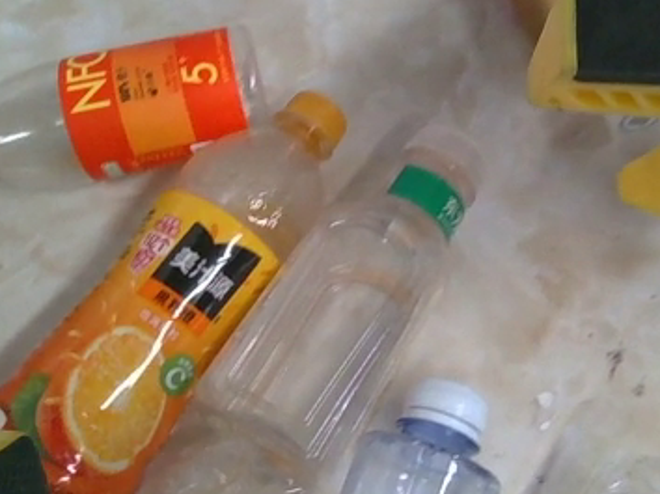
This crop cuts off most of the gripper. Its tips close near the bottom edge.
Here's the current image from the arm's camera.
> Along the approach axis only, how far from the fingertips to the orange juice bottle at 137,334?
14.5 centimetres.
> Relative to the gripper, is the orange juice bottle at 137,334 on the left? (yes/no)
Yes.
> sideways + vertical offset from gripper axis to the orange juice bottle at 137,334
Left by 9.6 centimetres / down by 8.3 centimetres.
